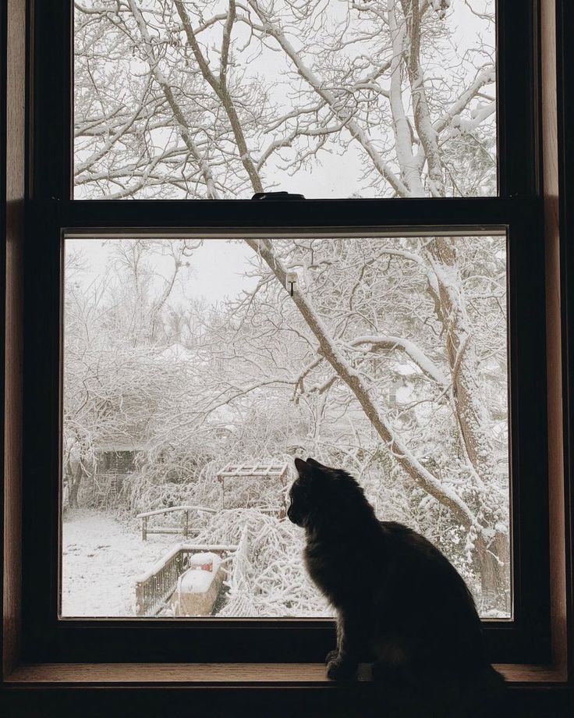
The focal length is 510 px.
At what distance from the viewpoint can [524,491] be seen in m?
1.08

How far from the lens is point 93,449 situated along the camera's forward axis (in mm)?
1124

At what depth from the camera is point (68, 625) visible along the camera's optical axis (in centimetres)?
109

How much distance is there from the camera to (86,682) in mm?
1001

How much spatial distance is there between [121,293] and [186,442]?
1.17 ft

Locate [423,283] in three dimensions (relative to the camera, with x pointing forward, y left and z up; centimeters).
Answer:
(113, -30, 17)

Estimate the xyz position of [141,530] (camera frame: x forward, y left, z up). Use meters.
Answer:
(1.13, 0.32, -0.38)

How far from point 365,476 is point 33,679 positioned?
0.78 meters

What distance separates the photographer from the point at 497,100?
1124 mm

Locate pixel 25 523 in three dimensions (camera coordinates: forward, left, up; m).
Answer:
(1.08, 0.55, -0.35)

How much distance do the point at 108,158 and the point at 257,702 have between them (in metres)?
1.17

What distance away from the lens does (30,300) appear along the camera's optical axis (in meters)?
1.10

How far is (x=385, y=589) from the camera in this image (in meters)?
0.98

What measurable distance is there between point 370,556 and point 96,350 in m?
0.72

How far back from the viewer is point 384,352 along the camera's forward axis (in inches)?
44.8

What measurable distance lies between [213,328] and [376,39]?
0.74 meters

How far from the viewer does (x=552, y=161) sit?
1041 millimetres

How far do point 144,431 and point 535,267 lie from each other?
0.92m
